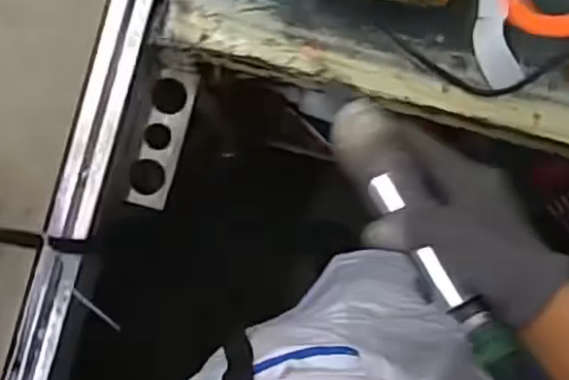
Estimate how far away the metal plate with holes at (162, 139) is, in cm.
70.6
